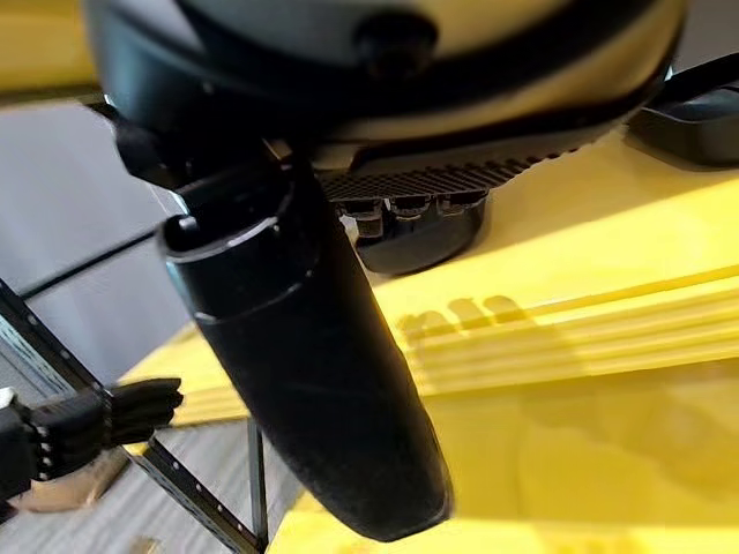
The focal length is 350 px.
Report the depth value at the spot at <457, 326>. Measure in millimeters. That's 230 mm.
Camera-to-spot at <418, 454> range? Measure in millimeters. It's roughly 81 mm from the lens.
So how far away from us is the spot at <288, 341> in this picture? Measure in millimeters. Maybe 65 mm.
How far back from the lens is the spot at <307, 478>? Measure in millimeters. It's roughly 78 mm from the lens.
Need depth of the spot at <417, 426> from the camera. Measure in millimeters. It's 81 mm away.
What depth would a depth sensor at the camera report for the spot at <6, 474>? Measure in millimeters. Approximately 224 mm.
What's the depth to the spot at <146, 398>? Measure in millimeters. Estimated at 297 mm.
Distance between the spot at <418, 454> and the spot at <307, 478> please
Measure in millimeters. Straight line: 26 mm.
